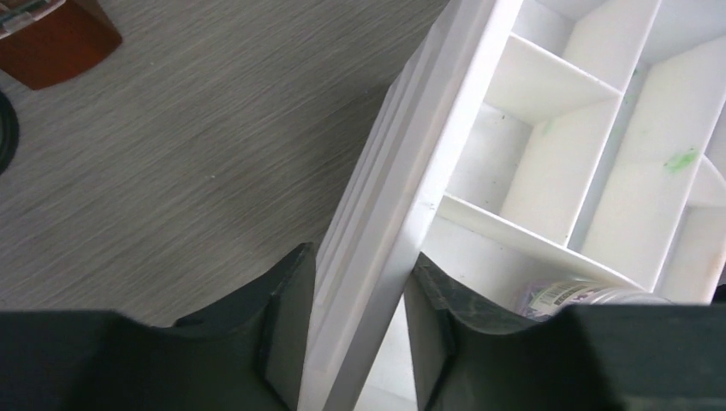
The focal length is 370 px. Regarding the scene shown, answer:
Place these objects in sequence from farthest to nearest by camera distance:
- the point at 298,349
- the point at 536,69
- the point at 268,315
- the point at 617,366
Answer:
the point at 536,69, the point at 298,349, the point at 268,315, the point at 617,366

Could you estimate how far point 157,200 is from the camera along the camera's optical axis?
0.35 meters

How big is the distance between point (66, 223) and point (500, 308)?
1.314ft

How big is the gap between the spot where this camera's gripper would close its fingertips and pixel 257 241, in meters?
0.24

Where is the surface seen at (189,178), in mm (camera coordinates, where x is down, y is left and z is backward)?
(-27, 168, -357)

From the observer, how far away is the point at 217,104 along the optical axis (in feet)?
1.18

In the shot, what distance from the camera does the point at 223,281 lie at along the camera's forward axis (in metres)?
0.36

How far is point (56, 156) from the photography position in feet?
1.11

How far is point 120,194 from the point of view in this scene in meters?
0.35

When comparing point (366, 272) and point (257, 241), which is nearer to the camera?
point (366, 272)

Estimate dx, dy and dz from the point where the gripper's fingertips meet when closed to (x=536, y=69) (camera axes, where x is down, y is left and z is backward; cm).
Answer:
(-10.4, -11.2, -8.1)

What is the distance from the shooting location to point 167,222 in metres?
0.35

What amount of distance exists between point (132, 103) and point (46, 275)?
0.18 metres

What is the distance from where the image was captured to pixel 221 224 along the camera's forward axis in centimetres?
36.1

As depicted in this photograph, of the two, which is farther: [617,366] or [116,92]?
[116,92]

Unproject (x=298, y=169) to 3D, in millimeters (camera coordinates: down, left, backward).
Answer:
(-37, 65, -373)

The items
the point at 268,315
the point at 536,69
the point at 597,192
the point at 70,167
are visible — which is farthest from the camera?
the point at 70,167

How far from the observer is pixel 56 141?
0.34 m

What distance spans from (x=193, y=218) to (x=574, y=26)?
0.37 metres

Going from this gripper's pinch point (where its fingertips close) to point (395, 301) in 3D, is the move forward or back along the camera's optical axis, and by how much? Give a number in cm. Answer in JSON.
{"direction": "back", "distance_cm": 2.5}

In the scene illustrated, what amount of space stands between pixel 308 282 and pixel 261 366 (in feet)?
0.19

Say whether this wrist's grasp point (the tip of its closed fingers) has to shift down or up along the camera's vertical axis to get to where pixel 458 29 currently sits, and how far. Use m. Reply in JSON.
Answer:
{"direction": "up", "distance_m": 0.085}

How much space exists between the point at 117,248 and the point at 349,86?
27.5 cm

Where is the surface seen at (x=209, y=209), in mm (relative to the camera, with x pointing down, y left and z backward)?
(3, 150, -360)

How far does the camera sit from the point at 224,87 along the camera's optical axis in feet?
1.19

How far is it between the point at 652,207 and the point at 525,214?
8.3 cm

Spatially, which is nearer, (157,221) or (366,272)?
(366,272)
